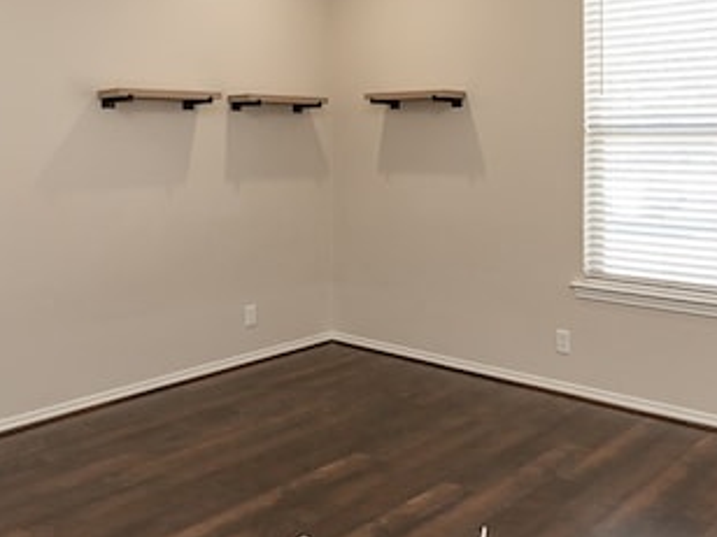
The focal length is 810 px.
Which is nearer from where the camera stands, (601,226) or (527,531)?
(527,531)

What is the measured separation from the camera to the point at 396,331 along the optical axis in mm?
5122

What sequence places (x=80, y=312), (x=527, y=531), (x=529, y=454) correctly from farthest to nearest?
1. (x=80, y=312)
2. (x=529, y=454)
3. (x=527, y=531)

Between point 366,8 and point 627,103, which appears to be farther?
point 366,8

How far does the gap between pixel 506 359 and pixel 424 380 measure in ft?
1.54

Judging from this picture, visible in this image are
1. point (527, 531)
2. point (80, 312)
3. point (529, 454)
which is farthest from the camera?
point (80, 312)

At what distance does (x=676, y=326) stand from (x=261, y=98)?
2605mm

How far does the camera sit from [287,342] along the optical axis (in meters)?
5.24

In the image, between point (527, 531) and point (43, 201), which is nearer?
point (527, 531)

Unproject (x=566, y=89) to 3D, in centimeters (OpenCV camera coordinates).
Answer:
(108, -93, 404)

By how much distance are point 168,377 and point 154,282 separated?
21.2 inches

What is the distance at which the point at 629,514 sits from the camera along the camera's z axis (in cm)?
295

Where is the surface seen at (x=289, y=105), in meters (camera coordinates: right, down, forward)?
(-0.42, -1.03, 5.02)

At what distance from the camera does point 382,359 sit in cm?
506

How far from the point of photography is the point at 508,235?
14.5ft

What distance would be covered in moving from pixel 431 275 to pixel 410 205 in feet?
1.45

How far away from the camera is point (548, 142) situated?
416 centimetres

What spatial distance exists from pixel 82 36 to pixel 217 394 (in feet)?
6.47

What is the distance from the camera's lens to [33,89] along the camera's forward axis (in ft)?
12.8

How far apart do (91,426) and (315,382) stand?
116 centimetres

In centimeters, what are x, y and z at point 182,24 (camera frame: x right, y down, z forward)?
(-97, -136, 443)

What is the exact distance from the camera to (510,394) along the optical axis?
4314 millimetres

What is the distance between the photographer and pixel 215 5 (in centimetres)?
457
